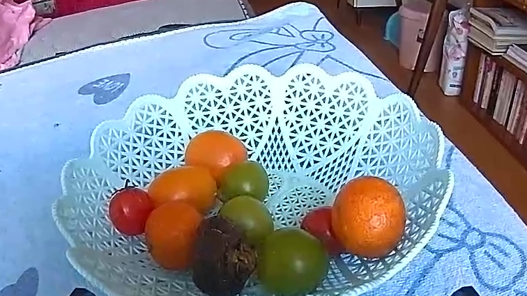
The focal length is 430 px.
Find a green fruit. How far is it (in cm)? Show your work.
Pixel: (292, 258)
Opposite edges: (258, 262), (327, 262)
Apparent span = 327 − 258 = 69 px
Physical span ≈ 3.3 cm
Depth = focal length × physical span ÷ apparent span = 430 × 3.3 ÷ 69 = 20.6 cm
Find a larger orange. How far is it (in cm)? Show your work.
Pixel: (369, 211)
Opposite edges: (368, 176), (368, 257)
Apparent span = 257 − 176 = 81 px
Physical span ≈ 3.8 cm
Depth = focal length × physical span ÷ apparent span = 430 × 3.8 ÷ 81 = 20.2 cm
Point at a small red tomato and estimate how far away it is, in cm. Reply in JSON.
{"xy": [129, 208], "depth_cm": 23.3}
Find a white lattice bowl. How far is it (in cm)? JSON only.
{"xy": [318, 129], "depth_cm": 30.2}
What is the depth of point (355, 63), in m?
0.44
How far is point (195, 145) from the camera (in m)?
0.28
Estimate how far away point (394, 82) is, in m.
2.03
